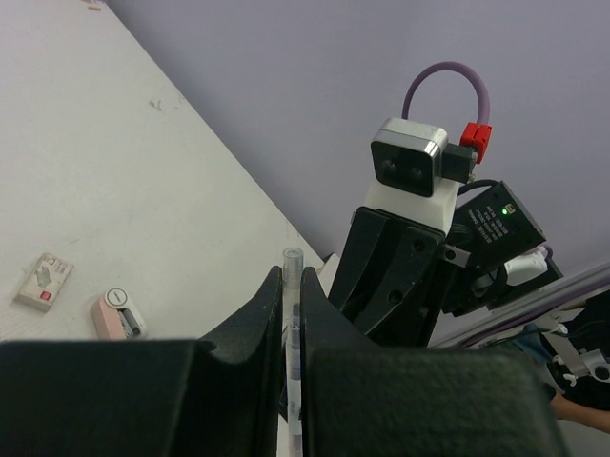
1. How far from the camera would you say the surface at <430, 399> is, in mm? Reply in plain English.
About 34 mm.
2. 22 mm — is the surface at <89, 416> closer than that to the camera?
no
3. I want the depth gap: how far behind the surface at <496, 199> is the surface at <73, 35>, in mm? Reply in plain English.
346 mm.
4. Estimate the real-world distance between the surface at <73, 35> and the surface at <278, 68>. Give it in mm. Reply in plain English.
The distance is about 352 mm.
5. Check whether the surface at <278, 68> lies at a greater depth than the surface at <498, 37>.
yes
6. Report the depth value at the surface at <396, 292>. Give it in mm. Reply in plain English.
About 214 mm.
